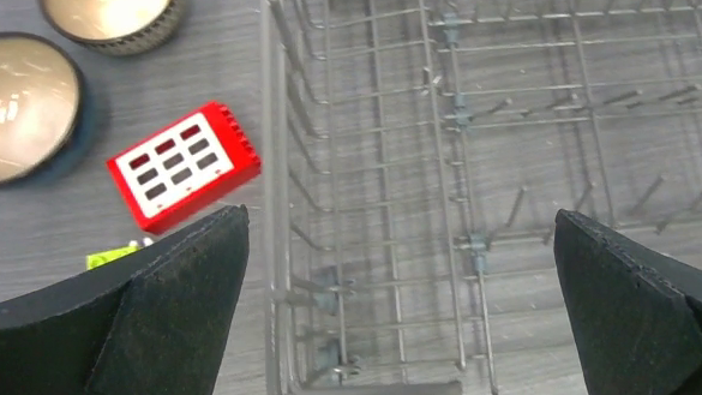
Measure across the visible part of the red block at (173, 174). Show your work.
Real size ≈ 10.2 cm
Endpoints: (124, 203), (244, 134)
Size in the image = √((244 − 124)² + (203 − 134)²) = 138 px
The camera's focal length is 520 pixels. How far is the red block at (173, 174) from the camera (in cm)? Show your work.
Distance from the camera = focal length × real size / size in the image = 520 × 10.2 / 138 = 38.4 cm
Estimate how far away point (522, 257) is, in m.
0.42
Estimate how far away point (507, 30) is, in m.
0.48
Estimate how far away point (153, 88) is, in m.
0.45
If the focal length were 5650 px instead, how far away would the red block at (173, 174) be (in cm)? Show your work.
Distance from the camera = focal length × real size / size in the image = 5650 × 10.2 / 138 = 417.6 cm
